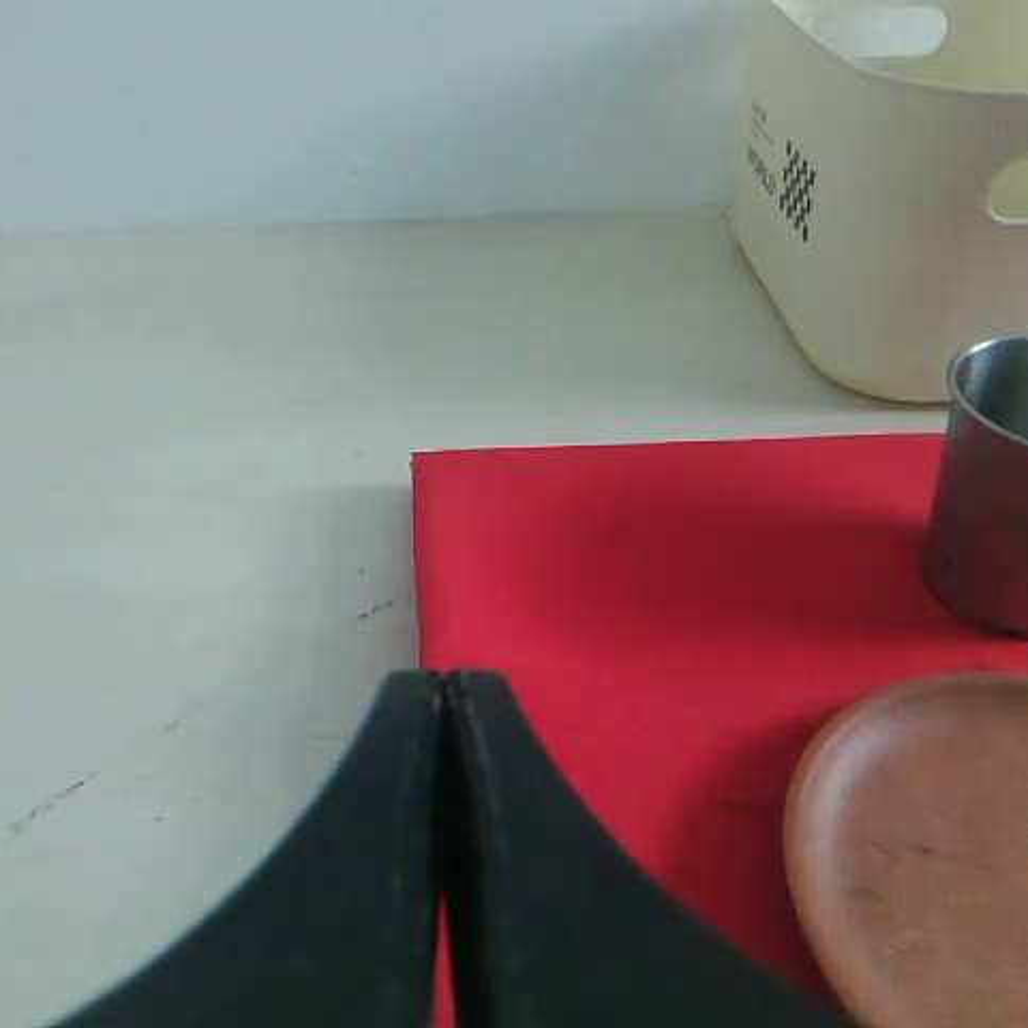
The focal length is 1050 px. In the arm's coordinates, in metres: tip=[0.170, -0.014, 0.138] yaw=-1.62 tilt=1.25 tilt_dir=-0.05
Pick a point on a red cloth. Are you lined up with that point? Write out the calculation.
Red cloth: at (679, 600)
Where the gripper would land if it went straight down: below the picture
Error right in the picture: about 0.078 m
Error up in the picture: about 0.181 m
Picture right, in the arm's axes = (cos(yaw), sin(yaw)) = (cos(-1.62), sin(-1.62)) = (-0.049, -0.999)
Picture up, in the arm's axes = (-sin(yaw), cos(yaw)) = (0.999, -0.049)
Move = error right * picture right + error up * picture up = 0.078 * (-0.049, -0.999) + 0.181 * (0.999, -0.049) = (0.177, -0.087) m
New position = tip + move = (0.170, -0.014) + (0.177, -0.087) = (0.347, -0.101) m
Length of the move = sqrt(0.177^2 + (-0.087)^2) = 0.197 m
Lined up (within 0.02 m)? 0.197 >= 0.02, so no
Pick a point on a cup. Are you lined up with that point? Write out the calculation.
Cup: at (1026, 536)
Where the gripper would land if it went straight down: below the picture
Error right in the picture: about 0.174 m
Error up in the picture: about 0.165 m
Picture right, in the arm's axes = (cos(yaw), sin(yaw)) = (cos(-1.62), sin(-1.62)) = (-0.049, -0.999)
Picture up, in the arm's axes = (-sin(yaw), cos(yaw)) = (0.999, -0.049)
Move = error right * picture right + error up * picture up = 0.174 * (-0.049, -0.999) + 0.165 * (0.999, -0.049) = (0.156, -0.182) m
New position = tip + move = (0.170, -0.014) + (0.156, -0.182) = (0.326, -0.196) m
Length of the move = sqrt(0.156^2 + (-0.182)^2) = 0.240 m
Lined up (within 0.02 m)? 0.240 >= 0.02, so no
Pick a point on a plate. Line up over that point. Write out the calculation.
Plate: at (960, 804)
Where the gripper would land if it went straight down: below the picture
Error right in the picture: about 0.138 m
Error up in the picture: about 0.096 m
Picture right, in the arm's axes = (cos(yaw), sin(yaw)) = (cos(-1.62), sin(-1.62)) = (-0.049, -0.999)
Picture up, in the arm's axes = (-sin(yaw), cos(yaw)) = (0.999, -0.049)
Move = error right * picture right + error up * picture up = 0.138 * (-0.049, -0.999) + 0.096 * (0.999, -0.049) = (0.089, -0.143) m
New position = tip + move = (0.170, -0.014) + (0.089, -0.143) = (0.259, -0.157) m
Length of the move = sqrt(0.089^2 + (-0.143)^2) = 0.168 m
Already lined up (within 0.02 m)? 0.168 >= 0.02, so no
